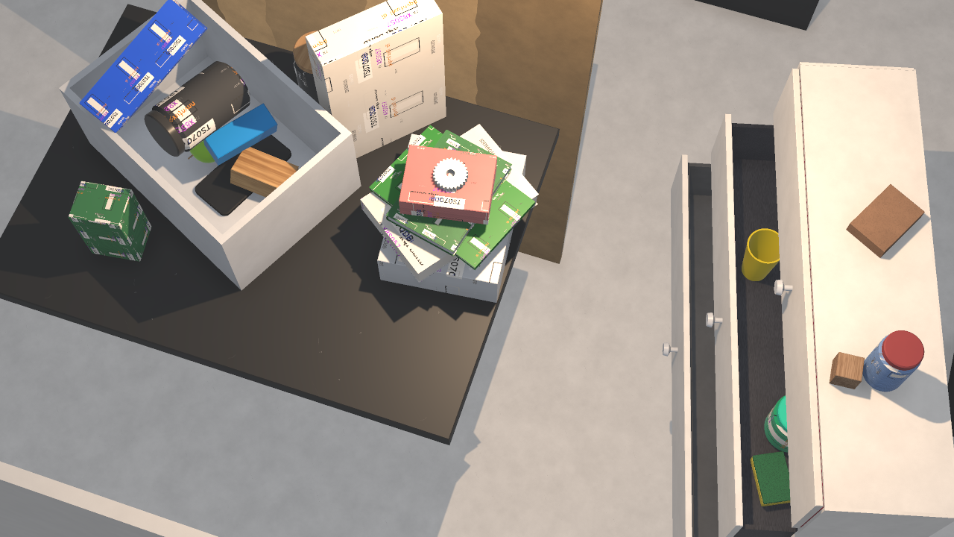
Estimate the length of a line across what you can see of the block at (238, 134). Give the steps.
True size ≈ 11.3 cm
Edges: (209, 152), (271, 116)
Size in pixels = √((271 - 209)² + (152 - 116)²) = 72 px
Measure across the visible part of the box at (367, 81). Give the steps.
True size ≈ 20.8 cm
Edges: (319, 102), (443, 48)
Size in pixels = √((443 - 319)² + (102 - 48)²) = 135 px
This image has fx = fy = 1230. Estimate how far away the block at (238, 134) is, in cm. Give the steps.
Distance = focal length · true size / size in pixels = 1230 · 11.3 / 72 = 193.0 cm
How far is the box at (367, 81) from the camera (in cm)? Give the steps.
Distance = focal length · true size / size in pixels = 1230 · 20.8 / 135 = 189.5 cm
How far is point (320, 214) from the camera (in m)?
1.97
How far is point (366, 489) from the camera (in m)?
2.72
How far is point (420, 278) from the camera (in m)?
1.86
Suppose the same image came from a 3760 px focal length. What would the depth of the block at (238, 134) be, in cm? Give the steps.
Distance = focal length · true size / size in pixels = 3760 · 11.3 / 72 = 590.1 cm
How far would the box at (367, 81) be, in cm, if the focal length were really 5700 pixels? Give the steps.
Distance = focal length · true size / size in pixels = 5700 · 20.8 / 135 = 878.2 cm
